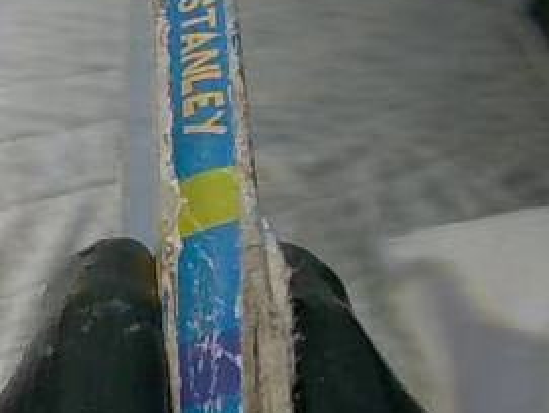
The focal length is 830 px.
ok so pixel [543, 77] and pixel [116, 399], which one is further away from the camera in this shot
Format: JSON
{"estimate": "pixel [543, 77]"}
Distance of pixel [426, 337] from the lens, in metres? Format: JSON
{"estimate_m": 0.605}
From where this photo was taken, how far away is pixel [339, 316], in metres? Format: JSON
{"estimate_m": 0.075}
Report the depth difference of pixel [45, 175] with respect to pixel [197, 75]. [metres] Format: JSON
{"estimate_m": 0.597}
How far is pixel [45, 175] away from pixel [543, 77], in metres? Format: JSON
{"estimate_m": 0.715}
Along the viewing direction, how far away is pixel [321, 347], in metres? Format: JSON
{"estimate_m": 0.071}
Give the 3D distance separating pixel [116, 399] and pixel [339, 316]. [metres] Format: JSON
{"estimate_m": 0.023}
